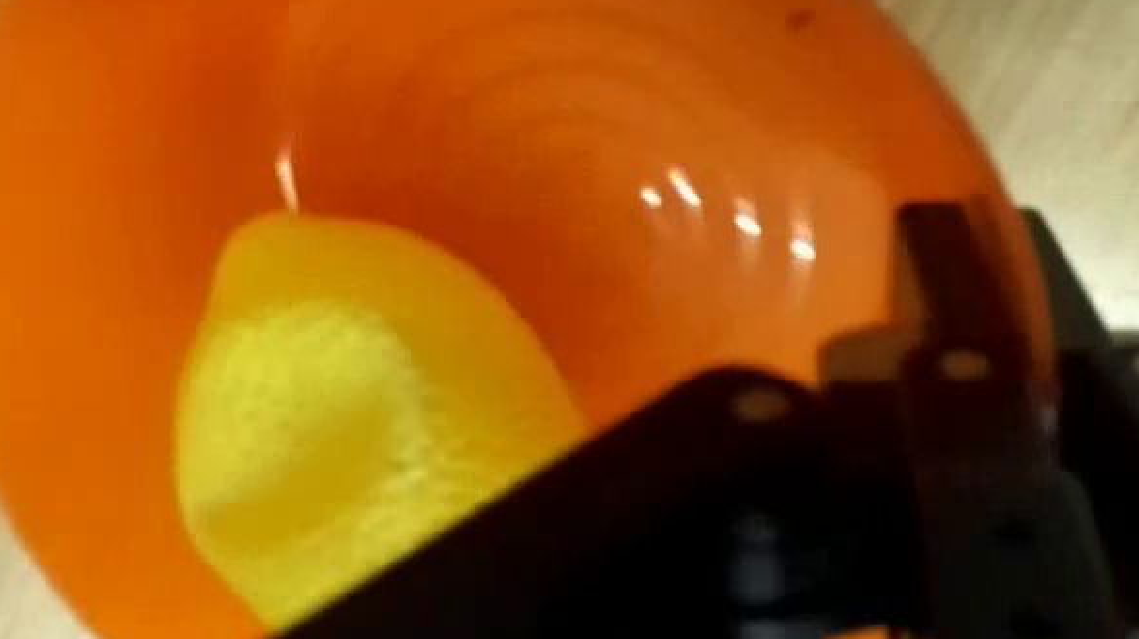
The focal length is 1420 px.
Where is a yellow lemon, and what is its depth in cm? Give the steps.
Position in the image: (355, 409)
Edges: (175, 485), (490, 283)
Apparent span = √((490 − 175)² + (485 − 283)²) = 374 px
Actual span ≈ 4.4 cm
Distance from the camera = focal length × actual span ÷ apparent span = 1420 × 4.4 ÷ 374 = 16.7 cm
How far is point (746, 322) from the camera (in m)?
0.188
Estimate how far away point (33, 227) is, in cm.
17.1
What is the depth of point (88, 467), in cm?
17.7
